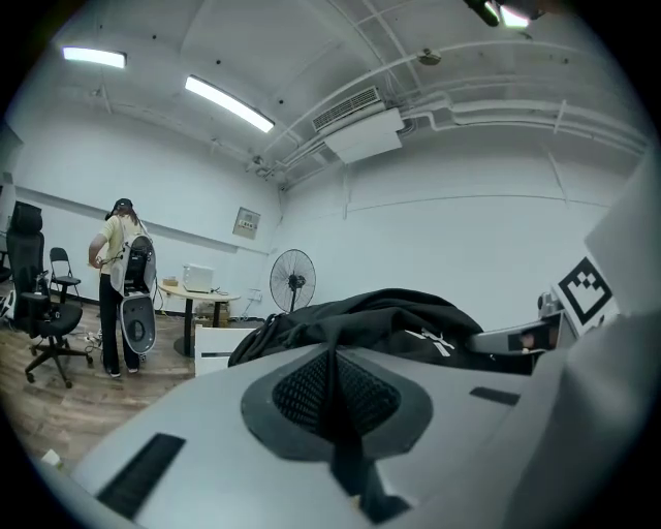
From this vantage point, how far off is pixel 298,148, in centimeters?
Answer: The depth is 222.0 centimeters.
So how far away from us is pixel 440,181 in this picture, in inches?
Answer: I'd say 55.5 inches.
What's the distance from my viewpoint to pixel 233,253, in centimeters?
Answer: Depth: 286.6 centimeters.
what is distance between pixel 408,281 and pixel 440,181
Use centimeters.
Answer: Just about 119.2 centimeters.
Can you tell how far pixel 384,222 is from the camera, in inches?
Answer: Pixel 384,222 sits about 71.0 inches away.
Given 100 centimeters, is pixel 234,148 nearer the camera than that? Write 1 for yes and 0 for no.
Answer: 0
